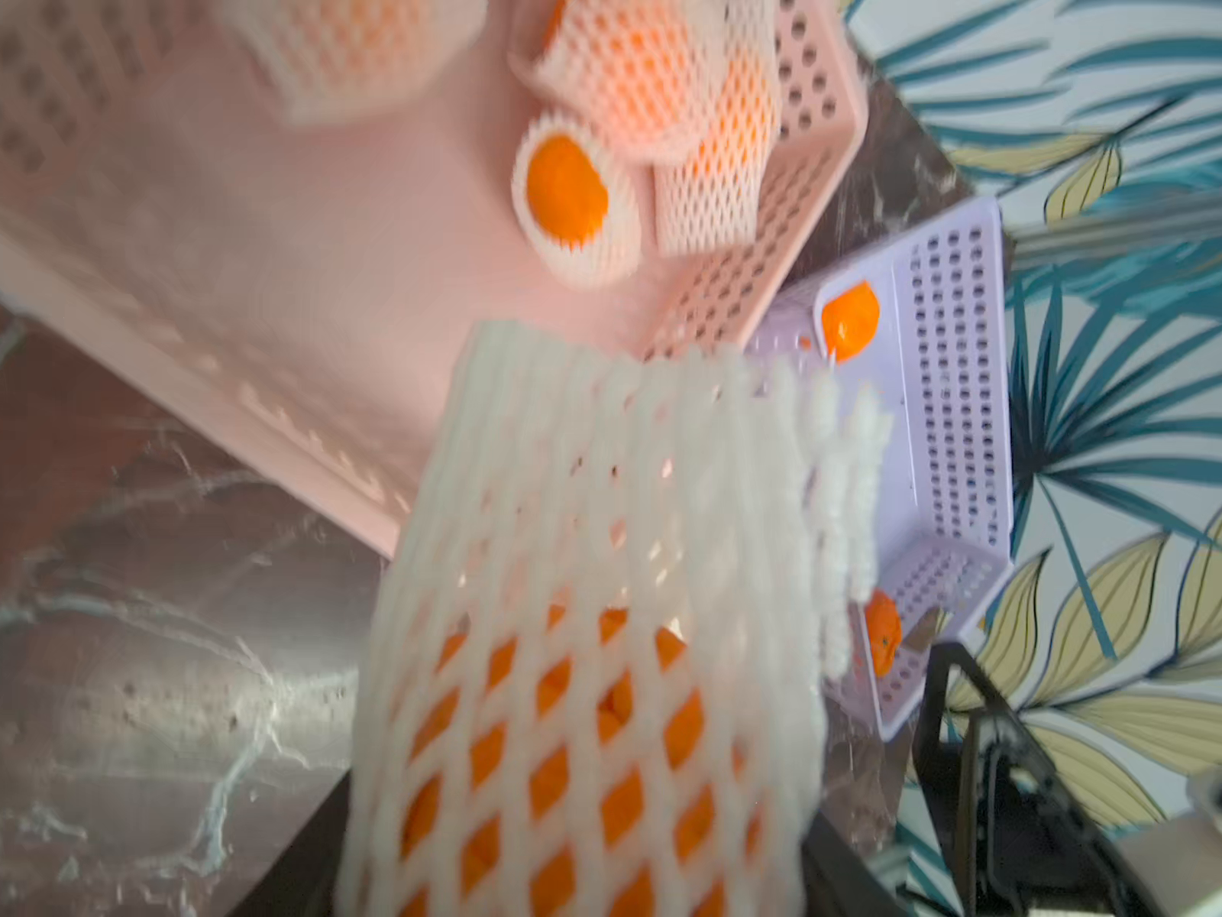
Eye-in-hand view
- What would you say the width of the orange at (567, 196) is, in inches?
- Approximately 1.3 in
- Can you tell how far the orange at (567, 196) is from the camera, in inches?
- Approximately 8.8 in
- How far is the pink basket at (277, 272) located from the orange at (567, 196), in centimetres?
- Approximately 13.1 cm
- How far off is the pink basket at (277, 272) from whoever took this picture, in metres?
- Approximately 0.224 m
